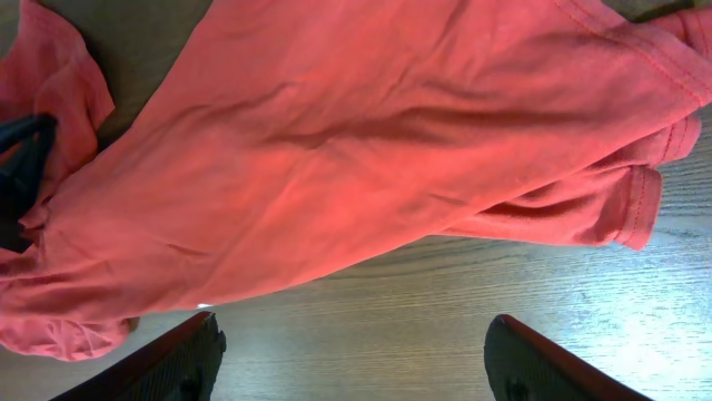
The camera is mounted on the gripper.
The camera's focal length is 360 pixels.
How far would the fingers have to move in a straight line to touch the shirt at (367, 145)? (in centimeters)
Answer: about 17.8cm
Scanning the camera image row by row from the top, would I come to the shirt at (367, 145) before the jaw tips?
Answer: yes
